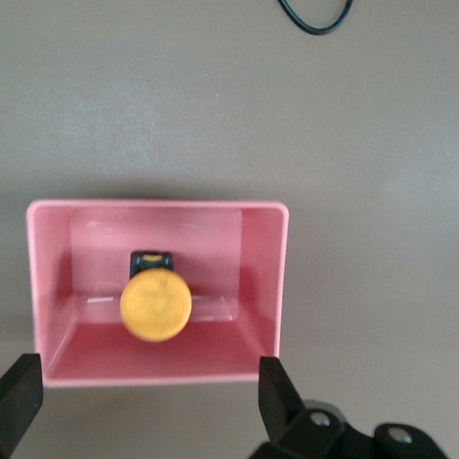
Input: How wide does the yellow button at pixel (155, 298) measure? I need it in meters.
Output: 0.038 m
